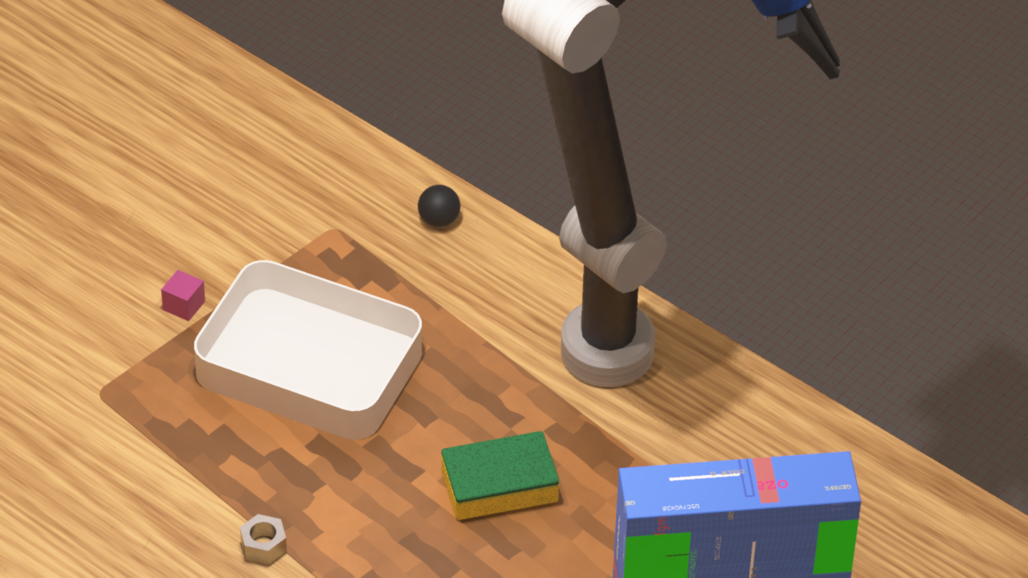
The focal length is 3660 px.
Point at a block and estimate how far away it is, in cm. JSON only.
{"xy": [183, 295], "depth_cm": 353.9}
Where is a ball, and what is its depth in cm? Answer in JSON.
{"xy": [438, 205], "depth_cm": 361.6}
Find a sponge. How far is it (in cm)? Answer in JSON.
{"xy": [499, 475], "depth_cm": 339.0}
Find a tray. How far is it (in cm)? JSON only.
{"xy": [308, 349], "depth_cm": 352.9}
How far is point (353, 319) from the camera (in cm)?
355.6
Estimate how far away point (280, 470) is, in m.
3.43
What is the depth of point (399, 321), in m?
3.53
